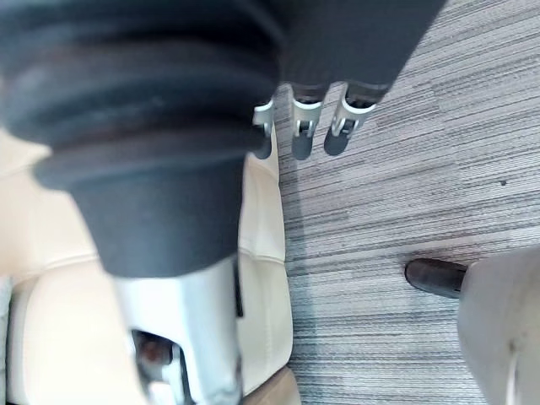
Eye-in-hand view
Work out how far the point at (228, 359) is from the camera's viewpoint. Seen from the camera, the point at (228, 359) lies at a depth of 76 millimeters.
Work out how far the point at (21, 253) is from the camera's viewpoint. Seen from the camera, the point at (21, 253) lies at a depth of 429 millimeters.
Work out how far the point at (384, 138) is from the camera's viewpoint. Seen from the camera, the point at (384, 138) lies at a depth of 597 millimeters.
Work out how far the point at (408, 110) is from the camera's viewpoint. Seen from the camera, the point at (408, 110) lies at a depth of 587 millimeters.
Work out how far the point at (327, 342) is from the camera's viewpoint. Seen from the camera, the point at (327, 342) lies at a depth of 577 millimeters.
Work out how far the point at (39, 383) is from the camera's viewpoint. Seen from the camera, the point at (39, 383) lies at a depth of 330 millimeters.
